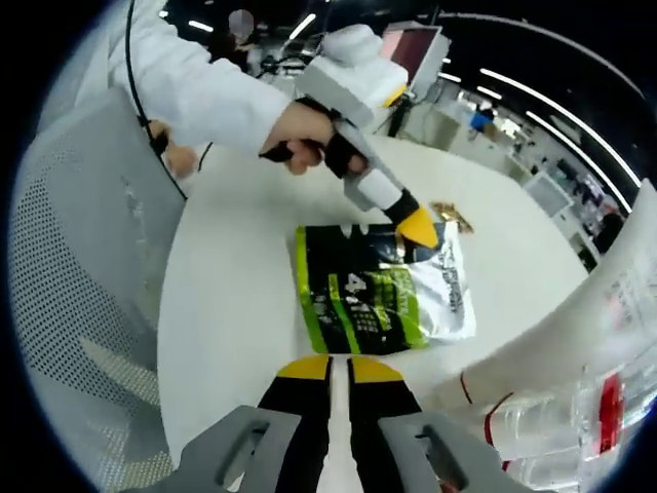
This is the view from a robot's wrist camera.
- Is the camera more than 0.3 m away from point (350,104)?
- No.
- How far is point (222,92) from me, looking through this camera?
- Approx. 0.109 m.
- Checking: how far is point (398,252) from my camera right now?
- Approx. 0.175 m.
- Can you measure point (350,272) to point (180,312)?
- Approx. 0.139 m.
